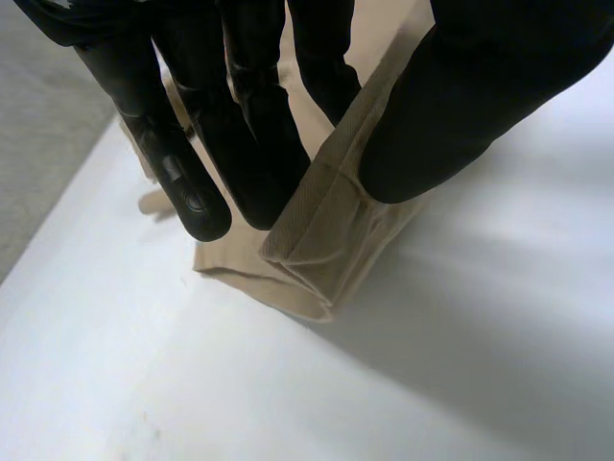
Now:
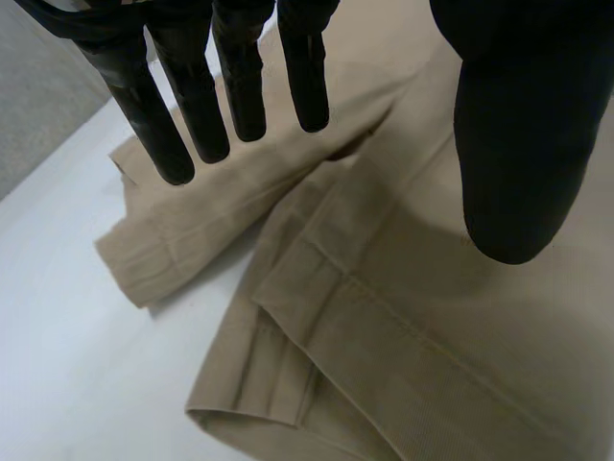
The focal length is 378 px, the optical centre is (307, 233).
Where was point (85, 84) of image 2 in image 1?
[81, 122]
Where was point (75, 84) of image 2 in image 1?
[72, 123]
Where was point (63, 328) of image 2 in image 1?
[119, 333]
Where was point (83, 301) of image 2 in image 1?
[129, 310]
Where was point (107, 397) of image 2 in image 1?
[164, 373]
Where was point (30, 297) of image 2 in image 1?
[85, 314]
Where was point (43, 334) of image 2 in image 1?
[104, 340]
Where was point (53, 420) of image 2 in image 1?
[129, 396]
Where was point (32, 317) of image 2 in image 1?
[91, 329]
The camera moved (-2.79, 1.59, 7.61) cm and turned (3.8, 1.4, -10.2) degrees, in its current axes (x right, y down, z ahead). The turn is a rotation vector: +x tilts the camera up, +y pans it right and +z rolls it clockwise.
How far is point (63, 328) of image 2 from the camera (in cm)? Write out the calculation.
Match in image 1: (119, 333)
Lens distortion: small
Corrected for the turn = (119, 333) rotated by (-3.8, -1.4, 10.2) degrees = (86, 325)
Shift in x = 86 − 63 = 23 px
Pixels from centre = 86 − 307 = -221 px
Depth = (focal length × move right − pixels from centre × move ahead) / shift = (378 × (-2.79) − (-221) × 7.61) / 23 = (-1054.62 − (-1681.81)) / 23 = 627.19 / 23 = 27.3 cm
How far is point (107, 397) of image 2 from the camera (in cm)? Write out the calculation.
Match in image 1: (164, 373)
Lens distortion: small
Corrected for the turn = (164, 373) rotated by (-3.8, -1.4, 10.2) degrees = (124, 374)
Shift in y = 374 − 397 = -23 px
Pixels from centre = 374 − 233 = 141 px
Depth = (focal length × move down − pixels from centre × move ahead) / shift = (378 × 1.59 − 141 × 7.61) / (-23) = (601.02 − 1073.01) / (-23) = -471.99 / (-23) = 20.5 cm
